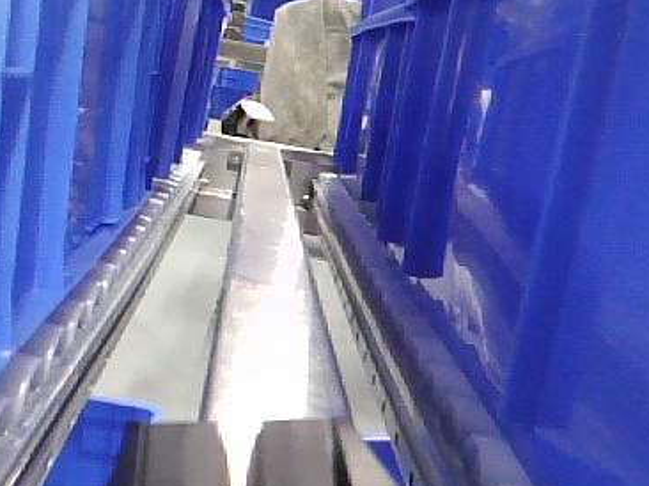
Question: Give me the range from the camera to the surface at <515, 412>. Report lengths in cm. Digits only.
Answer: 27.4

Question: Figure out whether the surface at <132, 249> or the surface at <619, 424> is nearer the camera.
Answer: surface at <619, 424>

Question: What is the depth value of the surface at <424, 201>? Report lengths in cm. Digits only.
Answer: 43.4

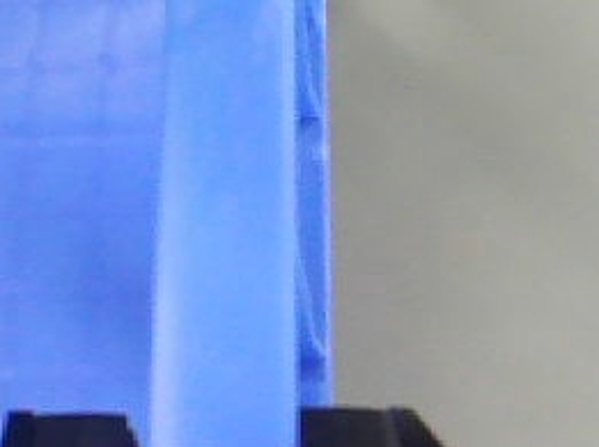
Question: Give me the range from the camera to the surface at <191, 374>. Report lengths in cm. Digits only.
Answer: 10.6

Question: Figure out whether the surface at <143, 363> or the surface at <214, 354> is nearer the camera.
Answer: surface at <214, 354>

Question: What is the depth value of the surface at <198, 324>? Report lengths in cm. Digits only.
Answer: 10.7

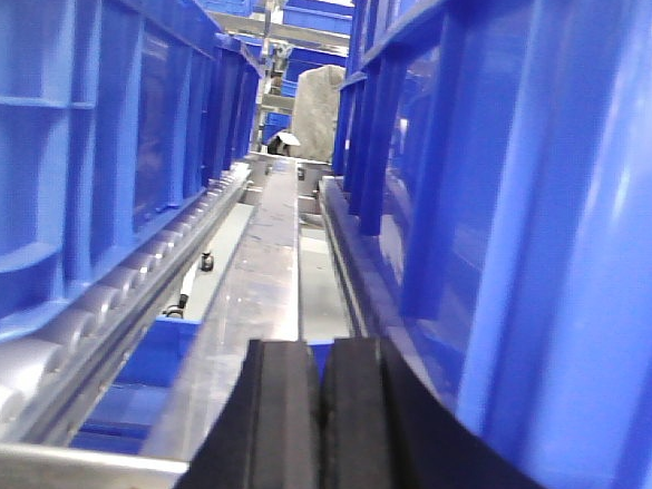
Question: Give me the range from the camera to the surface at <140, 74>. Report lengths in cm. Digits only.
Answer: 30.4

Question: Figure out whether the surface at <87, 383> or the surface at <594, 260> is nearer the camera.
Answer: surface at <594, 260>

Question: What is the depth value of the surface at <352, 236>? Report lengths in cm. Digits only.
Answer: 51.6

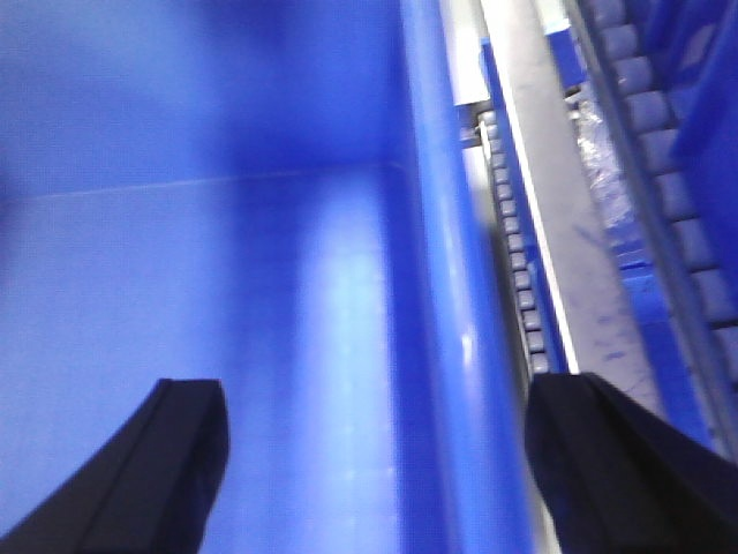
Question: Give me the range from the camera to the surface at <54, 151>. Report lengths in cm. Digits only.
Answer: 35.8

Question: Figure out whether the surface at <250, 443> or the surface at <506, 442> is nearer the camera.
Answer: surface at <506, 442>

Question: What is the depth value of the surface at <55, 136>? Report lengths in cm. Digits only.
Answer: 34.6

